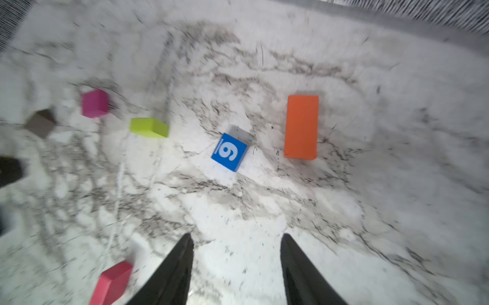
Operator: I'm wondering whether the orange brick is less wide than 6.4 cm. (Y/N)
Robot: Y
Operator: how far away is the orange brick from the camera in this shot
In cm, please.
Robot: 16.9 cm
Operator: Could you tell me how long the orange brick is in the real world? In cm, please.
Robot: 6.2 cm
Operator: depth of the blue numbered cube
In cm, please.
Robot: 18.0 cm
